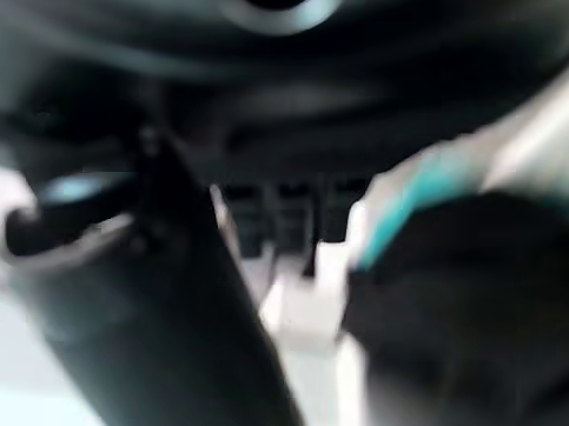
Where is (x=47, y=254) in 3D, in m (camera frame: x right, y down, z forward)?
(-0.035, 0.006, 0.052)

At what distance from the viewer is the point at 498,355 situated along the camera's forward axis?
6.27 inches

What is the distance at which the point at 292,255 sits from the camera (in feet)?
0.400

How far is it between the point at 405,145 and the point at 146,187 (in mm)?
42

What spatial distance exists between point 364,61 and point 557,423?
17.3 centimetres

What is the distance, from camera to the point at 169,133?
0.180 ft

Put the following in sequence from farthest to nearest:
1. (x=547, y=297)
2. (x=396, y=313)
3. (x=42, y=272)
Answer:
(x=396, y=313)
(x=547, y=297)
(x=42, y=272)

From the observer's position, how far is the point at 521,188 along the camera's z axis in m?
0.210

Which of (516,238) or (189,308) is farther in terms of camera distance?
(516,238)

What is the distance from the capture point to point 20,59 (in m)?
0.047

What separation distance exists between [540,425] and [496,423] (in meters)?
0.018

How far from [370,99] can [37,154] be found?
4.9 cm

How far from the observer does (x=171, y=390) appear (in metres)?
0.059

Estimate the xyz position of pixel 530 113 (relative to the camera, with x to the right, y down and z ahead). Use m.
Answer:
(0.147, -0.059, 0.216)

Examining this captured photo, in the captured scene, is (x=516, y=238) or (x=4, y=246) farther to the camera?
(x=516, y=238)

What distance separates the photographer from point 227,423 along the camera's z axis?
6.5 centimetres

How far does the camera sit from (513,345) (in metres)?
0.157

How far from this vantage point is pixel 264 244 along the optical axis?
0.113 meters

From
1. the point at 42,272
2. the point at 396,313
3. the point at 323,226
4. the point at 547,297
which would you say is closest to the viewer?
the point at 42,272

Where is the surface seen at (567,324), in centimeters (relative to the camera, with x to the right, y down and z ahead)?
(12.2, 4.8, 14.9)

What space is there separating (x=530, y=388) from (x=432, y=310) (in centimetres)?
5.7

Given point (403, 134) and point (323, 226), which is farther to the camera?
point (323, 226)
